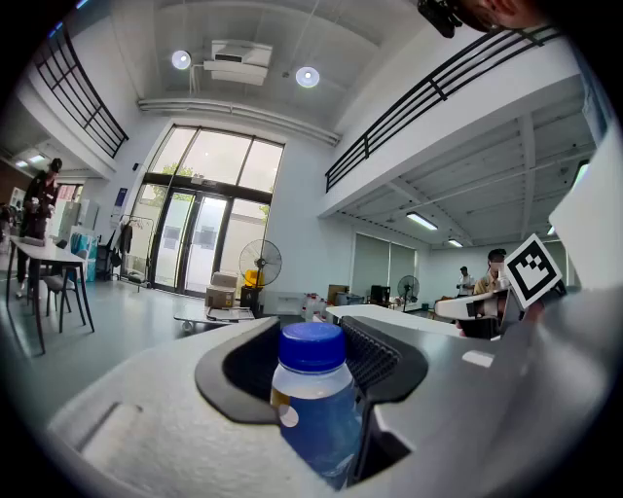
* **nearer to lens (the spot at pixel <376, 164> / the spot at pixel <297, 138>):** The spot at pixel <376, 164>
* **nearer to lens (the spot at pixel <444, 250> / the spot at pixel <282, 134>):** The spot at pixel <282, 134>
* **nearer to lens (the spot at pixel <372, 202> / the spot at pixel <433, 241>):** The spot at pixel <372, 202>
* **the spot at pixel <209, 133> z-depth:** 3.09 metres
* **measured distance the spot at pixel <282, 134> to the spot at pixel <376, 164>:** 3.14 metres
